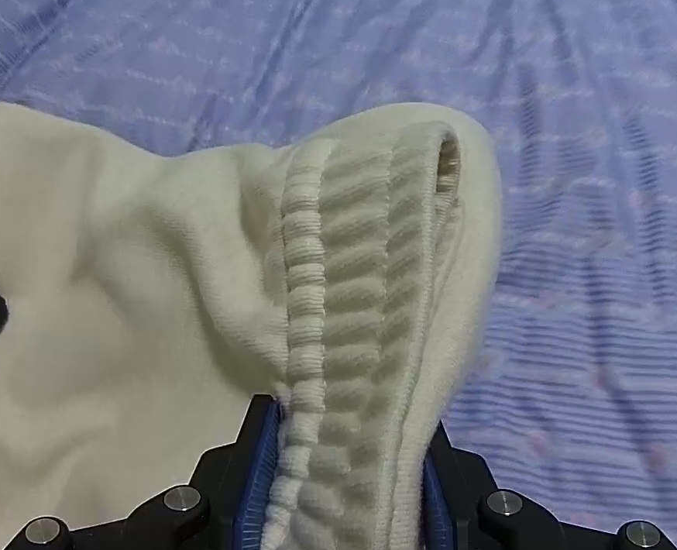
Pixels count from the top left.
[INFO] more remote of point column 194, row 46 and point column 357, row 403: point column 194, row 46
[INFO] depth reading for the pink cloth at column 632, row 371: no pink cloth in this image
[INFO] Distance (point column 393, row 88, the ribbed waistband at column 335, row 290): 385 millimetres
